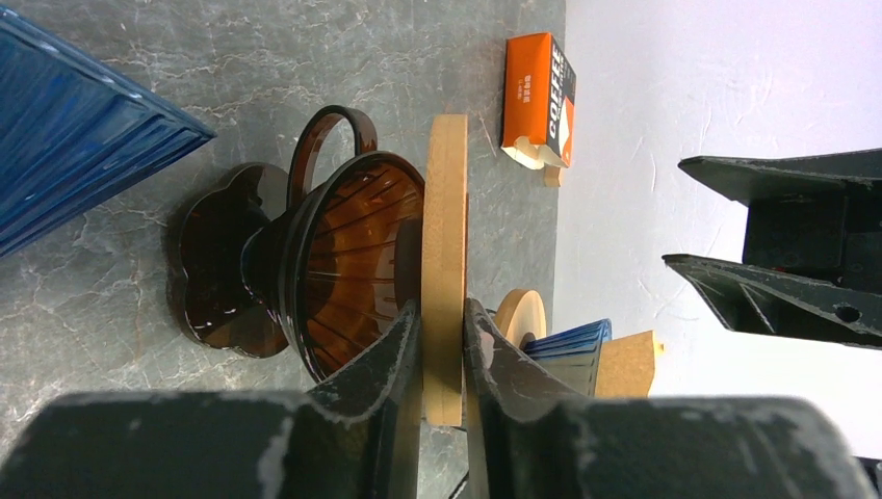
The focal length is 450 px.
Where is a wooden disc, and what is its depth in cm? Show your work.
Pixel: (445, 207)
Edge pixels: (440, 424), (446, 115)
Size in the image = sqrt((446 - 440)^2 + (424 - 115)^2) = 309 px
Physical size ≈ 9.5 cm
Depth = focal length * physical size / size in the image = 450 * 9.5 / 309 = 13.8 cm
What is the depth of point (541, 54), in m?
0.510
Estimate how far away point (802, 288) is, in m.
0.218
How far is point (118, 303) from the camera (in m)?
0.174
